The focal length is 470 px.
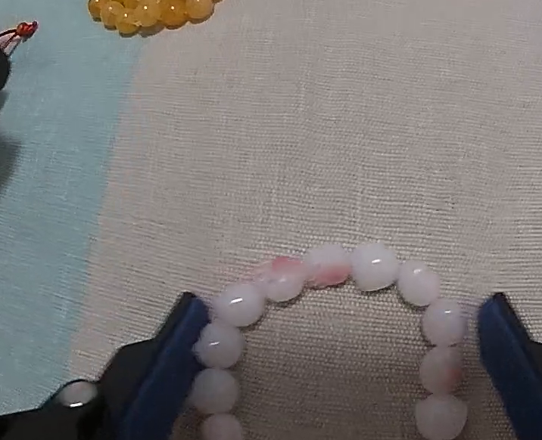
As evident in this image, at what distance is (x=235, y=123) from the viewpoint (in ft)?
0.458

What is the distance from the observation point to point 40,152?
0.149 meters

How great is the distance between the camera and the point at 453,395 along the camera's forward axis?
0.102m

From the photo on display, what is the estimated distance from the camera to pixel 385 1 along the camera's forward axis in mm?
149

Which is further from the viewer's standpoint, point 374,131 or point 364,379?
point 374,131

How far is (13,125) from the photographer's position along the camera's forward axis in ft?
0.512

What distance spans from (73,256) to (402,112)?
0.108 m

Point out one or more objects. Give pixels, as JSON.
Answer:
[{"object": "pale pink bead bracelet", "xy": [337, 392]}]

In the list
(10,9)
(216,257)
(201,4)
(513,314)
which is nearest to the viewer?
(513,314)

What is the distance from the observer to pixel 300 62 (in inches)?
5.69

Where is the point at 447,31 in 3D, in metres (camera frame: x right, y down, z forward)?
(0.059, -0.064, 0.141)

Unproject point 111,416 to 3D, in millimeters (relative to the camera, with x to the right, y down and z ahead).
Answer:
(-30, 35, 76)

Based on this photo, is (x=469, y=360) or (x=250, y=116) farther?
(x=250, y=116)

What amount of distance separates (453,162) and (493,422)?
0.238 feet

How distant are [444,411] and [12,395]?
123 millimetres

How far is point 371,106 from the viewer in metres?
0.134

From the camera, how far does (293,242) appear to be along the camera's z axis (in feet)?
0.406

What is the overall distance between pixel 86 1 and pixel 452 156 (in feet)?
0.528
